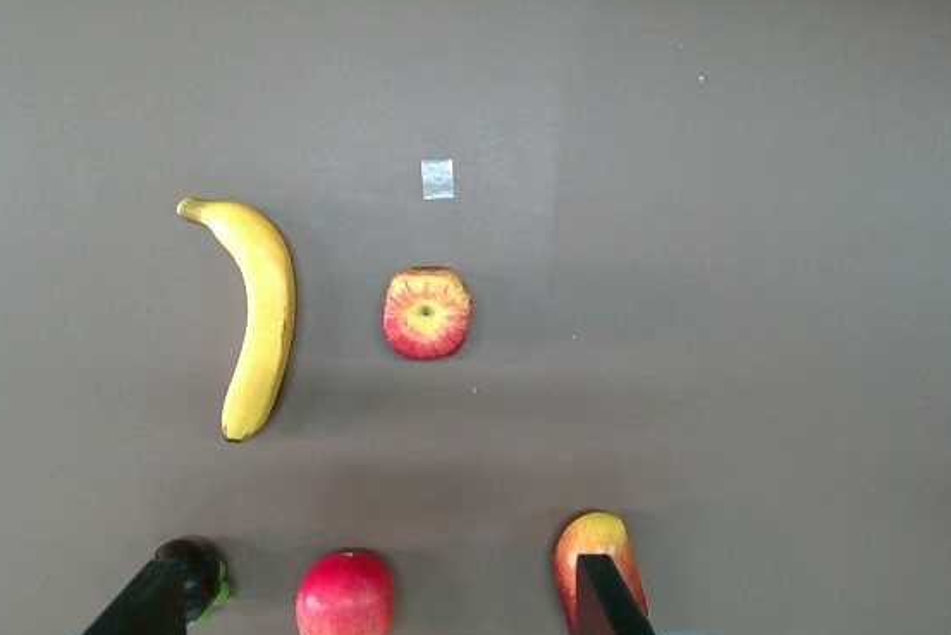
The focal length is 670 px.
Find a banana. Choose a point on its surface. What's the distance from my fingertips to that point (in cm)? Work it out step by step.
Where the fingertips would meet: pixel (384, 572), depth ≈ 16.4 cm
Banana: pixel (243, 231), depth ≈ 49.8 cm
Forward = object depth − fingertip depth = 49.8 − 16.4 = 33.4 cm
Right of the fingertips ≈ -12.7 cm
Down from the fingertips ≈ -12.9 cm
Straight-line distance = √(forward² + right² + down²) = √(33.4² + (-12.7)² + (-12.9)²) = 38.0 cm
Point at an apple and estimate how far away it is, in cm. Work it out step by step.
Pixel: (427, 305)
Edges: (427, 267), (427, 358)
Apparent span = 358 − 267 = 91 px
True span ≈ 6.4 cm
Distance from the camera = focal length × true span / apparent span = 670 × 6.4 / 91 = 47.1 cm
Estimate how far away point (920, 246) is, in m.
0.52
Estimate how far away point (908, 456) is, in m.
0.53
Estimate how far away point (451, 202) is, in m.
0.52
